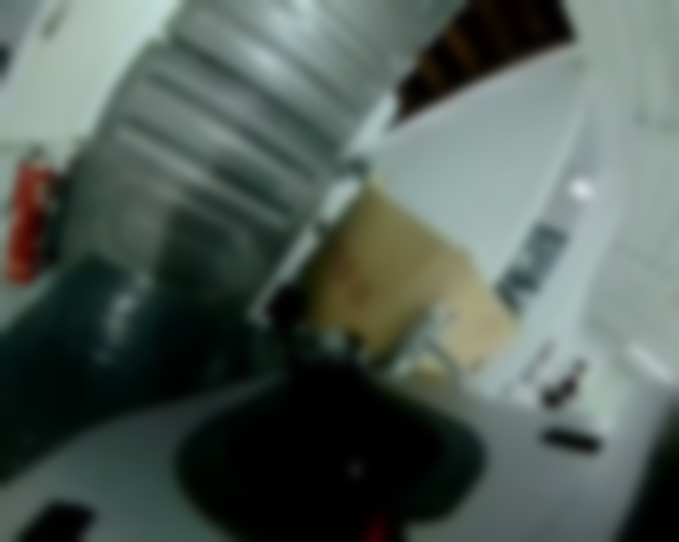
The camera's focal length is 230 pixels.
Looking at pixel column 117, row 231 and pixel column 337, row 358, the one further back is pixel column 117, row 231.
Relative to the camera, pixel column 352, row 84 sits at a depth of 40 cm.
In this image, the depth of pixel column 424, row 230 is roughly 50 cm.
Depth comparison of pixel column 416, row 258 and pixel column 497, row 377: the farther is pixel column 497, row 377.
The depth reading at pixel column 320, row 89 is 39 cm.
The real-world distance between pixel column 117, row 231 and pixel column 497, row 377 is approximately 198 cm.
